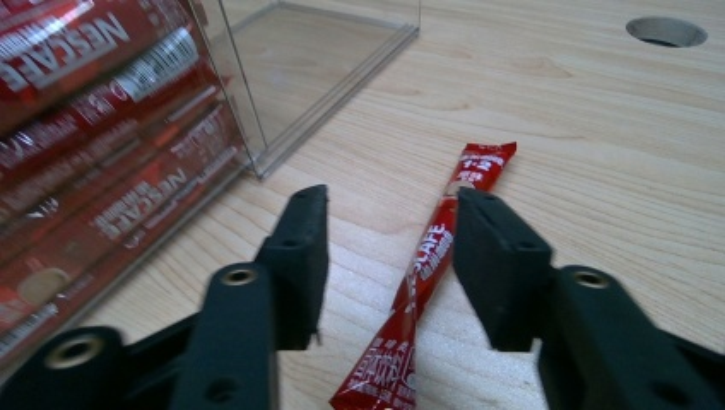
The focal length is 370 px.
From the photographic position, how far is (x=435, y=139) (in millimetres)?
209

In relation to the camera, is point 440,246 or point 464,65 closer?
point 440,246

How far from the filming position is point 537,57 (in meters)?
0.26

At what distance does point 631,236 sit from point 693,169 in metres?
0.06

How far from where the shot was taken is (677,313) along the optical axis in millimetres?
135

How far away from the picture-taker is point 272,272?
73mm

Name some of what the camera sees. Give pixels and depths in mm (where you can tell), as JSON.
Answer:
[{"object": "clear box", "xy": [257, 128]}, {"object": "table", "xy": [599, 154], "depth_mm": 192}, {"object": "red sachet", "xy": [436, 257], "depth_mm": 137}]

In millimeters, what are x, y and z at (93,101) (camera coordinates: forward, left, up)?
(122, 89, 34)

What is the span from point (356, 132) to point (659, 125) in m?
0.17

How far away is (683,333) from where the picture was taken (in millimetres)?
130

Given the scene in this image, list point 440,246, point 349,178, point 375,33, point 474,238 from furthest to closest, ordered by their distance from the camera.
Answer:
point 375,33 > point 349,178 > point 440,246 > point 474,238

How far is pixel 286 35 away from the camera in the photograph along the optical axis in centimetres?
30.6

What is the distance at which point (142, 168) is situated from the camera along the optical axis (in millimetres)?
145

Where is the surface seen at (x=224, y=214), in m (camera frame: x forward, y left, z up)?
(0.182, 0.067, -0.005)

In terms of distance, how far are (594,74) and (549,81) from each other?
0.03 metres

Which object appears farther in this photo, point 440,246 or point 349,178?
point 349,178

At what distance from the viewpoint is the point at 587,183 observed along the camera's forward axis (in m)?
0.18

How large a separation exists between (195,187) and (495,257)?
14.1cm
